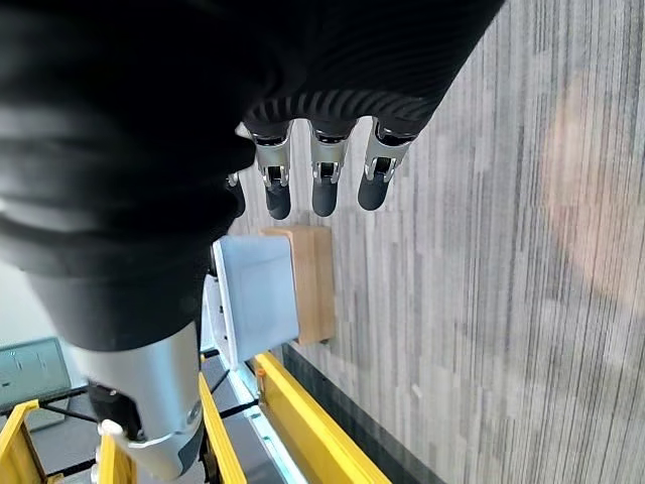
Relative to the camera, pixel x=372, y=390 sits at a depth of 36 in.
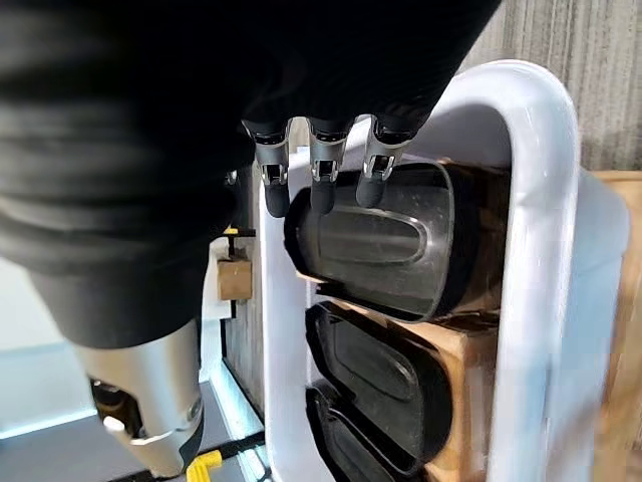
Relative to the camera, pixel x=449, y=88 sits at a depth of 5 in.
